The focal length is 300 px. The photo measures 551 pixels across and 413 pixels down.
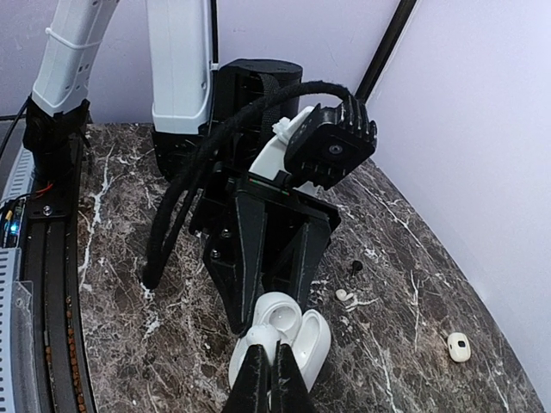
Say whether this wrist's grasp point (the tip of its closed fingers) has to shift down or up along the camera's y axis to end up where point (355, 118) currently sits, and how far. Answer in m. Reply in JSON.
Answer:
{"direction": "up", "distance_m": 0.096}

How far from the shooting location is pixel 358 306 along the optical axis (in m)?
0.41

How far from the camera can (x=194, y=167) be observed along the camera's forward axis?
0.391 ft

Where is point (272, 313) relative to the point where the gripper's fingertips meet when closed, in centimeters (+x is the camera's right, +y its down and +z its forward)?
(0.2, 0.1, 4.6)

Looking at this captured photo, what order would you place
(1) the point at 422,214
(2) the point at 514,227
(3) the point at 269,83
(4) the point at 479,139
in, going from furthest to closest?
(1) the point at 422,214
(4) the point at 479,139
(2) the point at 514,227
(3) the point at 269,83

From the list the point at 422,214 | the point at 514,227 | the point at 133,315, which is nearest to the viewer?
the point at 133,315

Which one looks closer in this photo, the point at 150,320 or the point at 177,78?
the point at 177,78

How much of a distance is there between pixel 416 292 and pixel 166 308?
0.41 meters

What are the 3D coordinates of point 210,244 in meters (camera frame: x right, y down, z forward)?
(-0.039, 0.026, 0.199)

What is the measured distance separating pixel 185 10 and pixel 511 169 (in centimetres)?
64.8

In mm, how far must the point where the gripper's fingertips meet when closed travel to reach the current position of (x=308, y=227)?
104

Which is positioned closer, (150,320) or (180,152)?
(180,152)

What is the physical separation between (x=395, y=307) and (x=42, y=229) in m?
0.54

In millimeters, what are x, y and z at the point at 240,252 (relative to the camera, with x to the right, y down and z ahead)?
(-15, 25, 161)

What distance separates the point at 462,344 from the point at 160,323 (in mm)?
464

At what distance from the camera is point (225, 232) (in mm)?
186

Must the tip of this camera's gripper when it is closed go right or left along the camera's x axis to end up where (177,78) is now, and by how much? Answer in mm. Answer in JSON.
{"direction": "left", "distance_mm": 77}

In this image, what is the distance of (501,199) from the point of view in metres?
0.50

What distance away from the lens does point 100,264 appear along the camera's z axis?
0.32m

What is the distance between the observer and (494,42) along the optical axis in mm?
451

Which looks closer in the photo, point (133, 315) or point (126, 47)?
point (133, 315)

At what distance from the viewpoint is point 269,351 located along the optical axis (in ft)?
0.29

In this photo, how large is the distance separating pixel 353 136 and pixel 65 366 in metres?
0.33

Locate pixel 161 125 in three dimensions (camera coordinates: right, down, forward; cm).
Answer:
(-9.6, -7.5, 25.0)

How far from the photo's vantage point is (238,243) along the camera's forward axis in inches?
6.49

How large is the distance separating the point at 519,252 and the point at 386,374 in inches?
16.33

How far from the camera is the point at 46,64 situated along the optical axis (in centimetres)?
24.3
